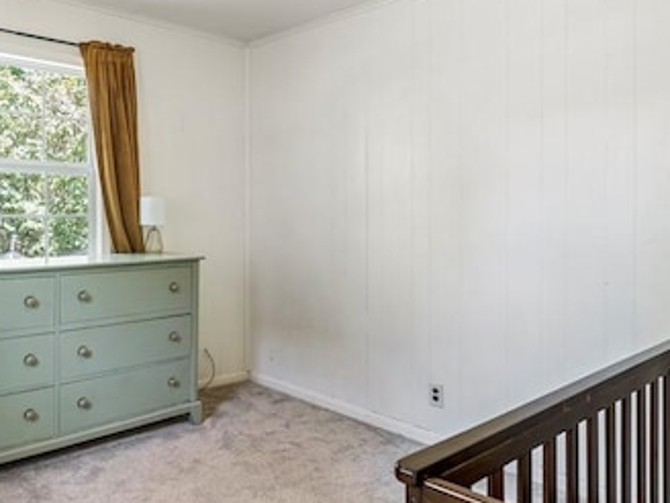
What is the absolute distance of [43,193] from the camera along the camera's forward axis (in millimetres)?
3054

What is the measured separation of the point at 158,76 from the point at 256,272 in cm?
149

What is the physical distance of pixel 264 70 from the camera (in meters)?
3.92

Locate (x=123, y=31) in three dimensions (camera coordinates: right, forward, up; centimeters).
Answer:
(-129, 330, 135)

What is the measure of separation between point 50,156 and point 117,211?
19.4 inches

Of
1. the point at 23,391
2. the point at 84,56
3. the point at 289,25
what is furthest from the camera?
the point at 289,25

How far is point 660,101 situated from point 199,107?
8.27ft

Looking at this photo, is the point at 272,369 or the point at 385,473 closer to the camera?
the point at 385,473

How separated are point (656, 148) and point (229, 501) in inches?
86.6

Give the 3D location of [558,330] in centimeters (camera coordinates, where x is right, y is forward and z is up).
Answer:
(94, 279, -33)

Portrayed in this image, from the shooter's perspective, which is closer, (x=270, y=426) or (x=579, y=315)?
(x=579, y=315)

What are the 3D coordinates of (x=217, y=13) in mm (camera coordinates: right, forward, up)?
(-718, 3368, 1449)

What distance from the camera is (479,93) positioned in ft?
9.67

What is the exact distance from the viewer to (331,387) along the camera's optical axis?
12.0ft

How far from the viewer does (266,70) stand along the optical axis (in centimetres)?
390

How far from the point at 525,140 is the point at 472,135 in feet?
0.85

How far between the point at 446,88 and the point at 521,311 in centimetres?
115

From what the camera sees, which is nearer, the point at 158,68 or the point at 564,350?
the point at 564,350

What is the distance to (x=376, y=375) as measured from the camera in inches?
135

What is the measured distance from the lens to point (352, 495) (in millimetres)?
2575

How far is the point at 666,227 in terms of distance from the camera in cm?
249

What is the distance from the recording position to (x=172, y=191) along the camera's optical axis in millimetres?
3620

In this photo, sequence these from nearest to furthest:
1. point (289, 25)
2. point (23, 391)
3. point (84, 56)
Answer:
point (23, 391)
point (84, 56)
point (289, 25)
